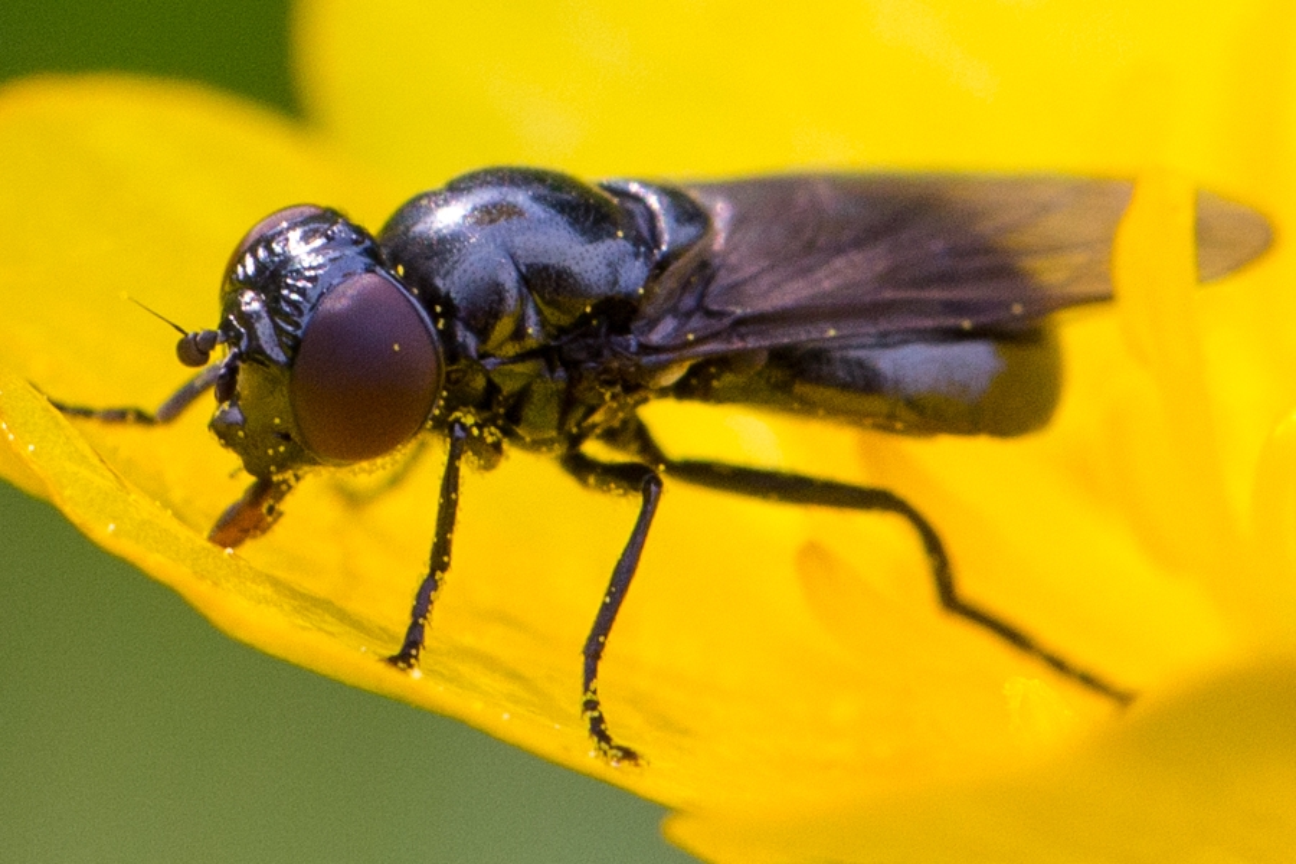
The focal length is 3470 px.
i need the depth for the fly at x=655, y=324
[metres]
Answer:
It's 0.032 m away.
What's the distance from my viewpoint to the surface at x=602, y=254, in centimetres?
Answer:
3.2 cm.
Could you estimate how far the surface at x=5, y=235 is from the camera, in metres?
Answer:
About 0.034 m.
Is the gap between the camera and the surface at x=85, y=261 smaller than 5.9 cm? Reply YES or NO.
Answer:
YES
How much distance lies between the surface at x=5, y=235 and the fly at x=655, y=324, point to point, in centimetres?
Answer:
Approximately 0.7 cm.
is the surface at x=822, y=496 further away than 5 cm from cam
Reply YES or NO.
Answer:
NO
